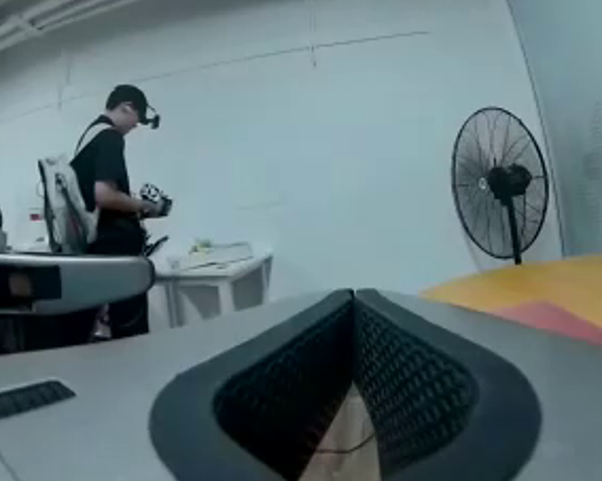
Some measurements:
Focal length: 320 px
(1) Camera distance of pixel (550, 134)?
Solution: Its depth is about 4.3 feet.
(2) From the camera, how far is pixel (232, 121)?
Solution: Around 6.9 feet.
(3) From this vantage point, how far off is pixel (522, 251)?
Solution: I'd estimate 4.6 feet.
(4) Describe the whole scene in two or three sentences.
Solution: A room with pale walls is seen from behind a grey gripper with dark, textured jaw pads. On the left, someone in dark clothes and a cap stands holding a device near a white table. A large black fan stands on the right, near a yellow and pinkish-red surface.
(5) Depth reading at the person located at (113, 198)?
Solution: About 4.3 feet.
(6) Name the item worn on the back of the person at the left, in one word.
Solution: Backpack
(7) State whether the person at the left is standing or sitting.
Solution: Standing
